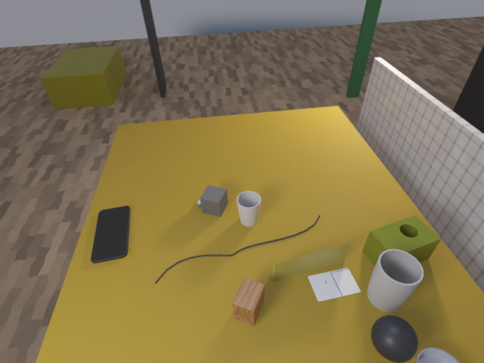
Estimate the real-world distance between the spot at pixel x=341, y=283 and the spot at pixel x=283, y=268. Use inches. 4.8 inches
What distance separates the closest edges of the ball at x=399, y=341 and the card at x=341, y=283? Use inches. 2.7 inches
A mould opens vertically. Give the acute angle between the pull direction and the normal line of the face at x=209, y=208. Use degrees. 90°
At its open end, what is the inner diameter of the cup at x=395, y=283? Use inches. 2.5 inches
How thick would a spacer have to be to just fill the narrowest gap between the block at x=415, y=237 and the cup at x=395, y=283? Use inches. 0.3 inches
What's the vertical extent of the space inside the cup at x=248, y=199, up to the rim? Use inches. 2.6 inches
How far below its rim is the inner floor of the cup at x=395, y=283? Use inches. 3.8 inches
